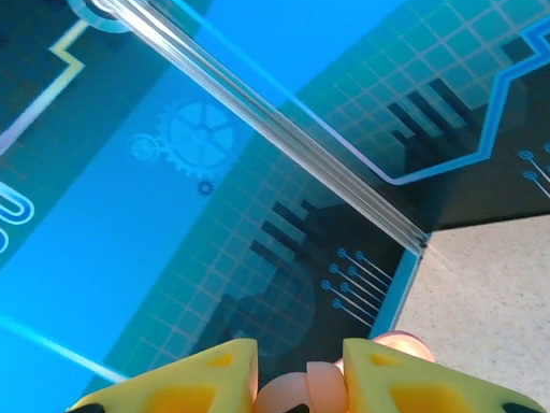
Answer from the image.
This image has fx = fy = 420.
Behind point (449, 9), at a greater camera distance, sits point (234, 308), by 27.5cm.
Relative to the camera, point (200, 379) sits at a depth of 7.3cm.
Point (403, 267) is at a depth of 89.3cm.
From the look of it, point (190, 227) is 72.7cm from the camera.
Seen from the camera, point (490, 30) lies at a depth of 45.7cm.
Seen from the camera, point (459, 9) lies at a depth of 45.5cm.
Straight-line distance, point (190, 227) to point (449, 9): 50.3cm.
